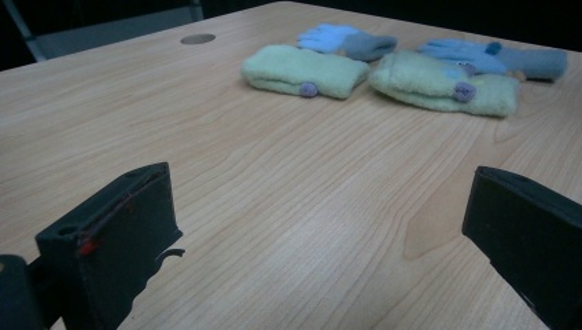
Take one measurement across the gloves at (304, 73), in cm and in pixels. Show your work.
True span ~ 11.0 cm
Edge pixels: (245, 61), (359, 84)
Apparent span = sqrt((359 - 245)**2 + (84 - 61)**2) = 116 px
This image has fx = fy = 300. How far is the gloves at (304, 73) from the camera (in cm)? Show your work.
Distance from the camera = focal length * true span / apparent span = 300 * 11.0 / 116 = 28.4 cm
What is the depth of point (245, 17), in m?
0.51
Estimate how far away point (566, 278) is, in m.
0.06
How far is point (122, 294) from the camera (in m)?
0.07
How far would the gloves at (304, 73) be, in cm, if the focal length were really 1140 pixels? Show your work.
Distance from the camera = focal length * true span / apparent span = 1140 * 11.0 / 116 = 108.1 cm
